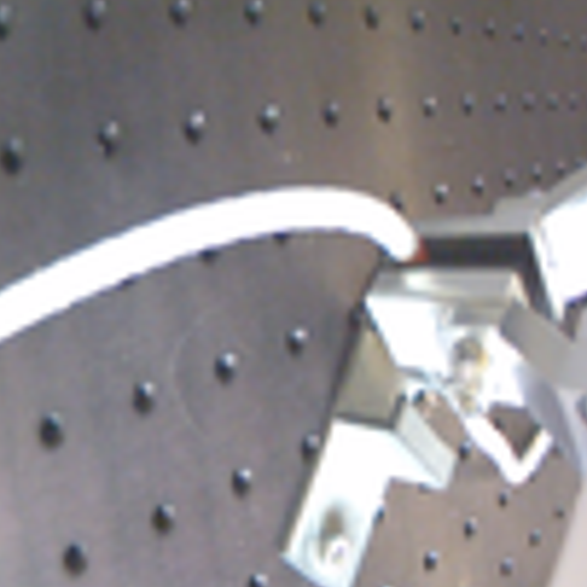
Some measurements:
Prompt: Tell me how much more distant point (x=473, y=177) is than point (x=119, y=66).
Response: 3.5 inches

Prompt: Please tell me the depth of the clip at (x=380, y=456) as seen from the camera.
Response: 7.4 inches

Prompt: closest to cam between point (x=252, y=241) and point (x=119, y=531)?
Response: Point (x=119, y=531)

